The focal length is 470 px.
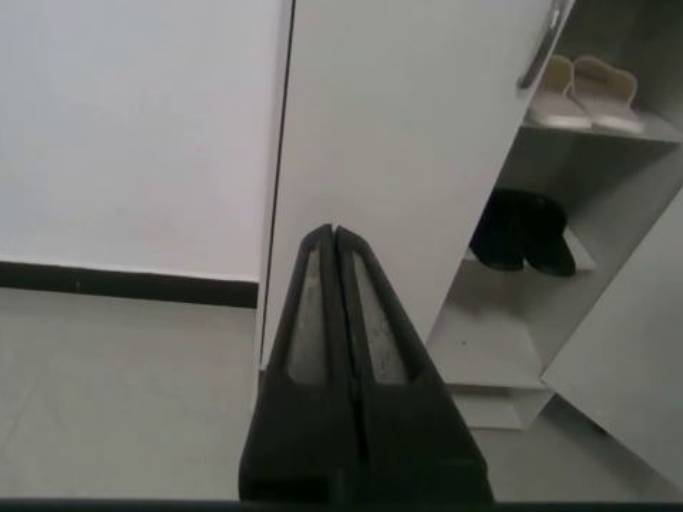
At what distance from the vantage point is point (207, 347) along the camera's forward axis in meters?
0.746

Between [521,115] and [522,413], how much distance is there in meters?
0.509

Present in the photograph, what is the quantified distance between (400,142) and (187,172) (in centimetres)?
37.3

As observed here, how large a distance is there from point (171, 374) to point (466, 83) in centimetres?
58.0

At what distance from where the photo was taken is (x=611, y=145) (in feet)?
1.983

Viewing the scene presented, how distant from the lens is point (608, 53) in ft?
2.017

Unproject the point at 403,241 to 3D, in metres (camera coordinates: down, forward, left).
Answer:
(-0.015, 0.483, -0.061)

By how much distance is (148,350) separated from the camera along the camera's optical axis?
0.724 metres

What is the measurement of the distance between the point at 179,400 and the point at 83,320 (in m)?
0.230

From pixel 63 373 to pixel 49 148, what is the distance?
33.5 centimetres

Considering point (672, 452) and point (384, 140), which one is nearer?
point (384, 140)

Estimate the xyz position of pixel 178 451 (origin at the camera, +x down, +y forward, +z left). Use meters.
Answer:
(0.269, 0.616, 0.224)

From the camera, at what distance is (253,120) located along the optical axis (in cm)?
62.3

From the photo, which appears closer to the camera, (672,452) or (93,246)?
(672,452)

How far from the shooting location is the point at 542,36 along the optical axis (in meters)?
0.369

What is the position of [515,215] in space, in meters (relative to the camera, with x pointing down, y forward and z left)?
(-0.053, 0.636, -0.226)

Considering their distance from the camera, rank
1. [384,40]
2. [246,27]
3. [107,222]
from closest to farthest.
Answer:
[384,40] < [246,27] < [107,222]

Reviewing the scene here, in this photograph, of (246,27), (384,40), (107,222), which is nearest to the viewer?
(384,40)

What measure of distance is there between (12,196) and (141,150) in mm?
227

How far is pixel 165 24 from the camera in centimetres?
54.3

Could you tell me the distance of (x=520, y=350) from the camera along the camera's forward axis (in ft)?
2.358

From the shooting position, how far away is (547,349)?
2.271ft

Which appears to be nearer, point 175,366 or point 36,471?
point 36,471
